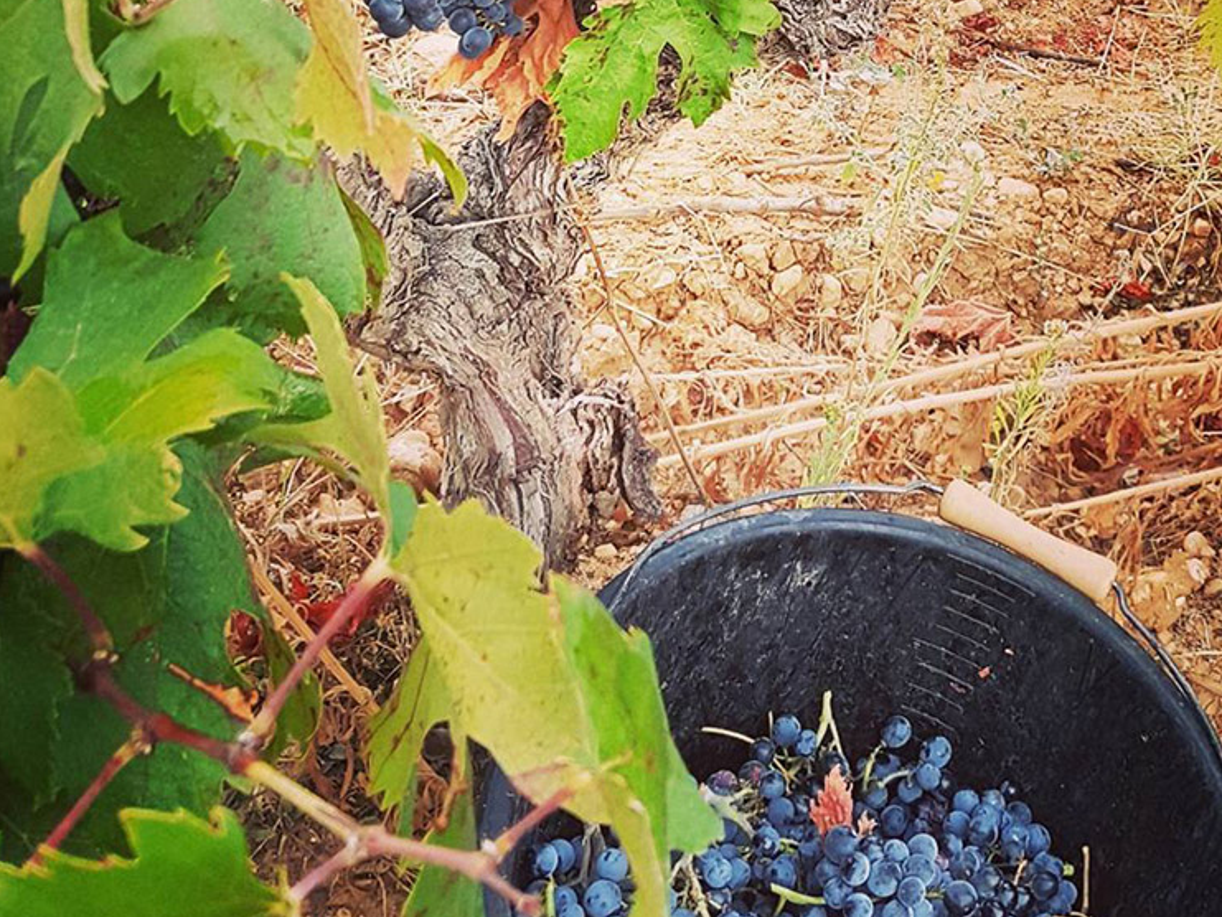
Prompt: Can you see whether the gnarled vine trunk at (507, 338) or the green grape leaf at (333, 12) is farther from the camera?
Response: the gnarled vine trunk

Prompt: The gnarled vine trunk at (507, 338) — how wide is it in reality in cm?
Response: 13 cm

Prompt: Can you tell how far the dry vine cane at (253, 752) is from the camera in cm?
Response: 68 cm

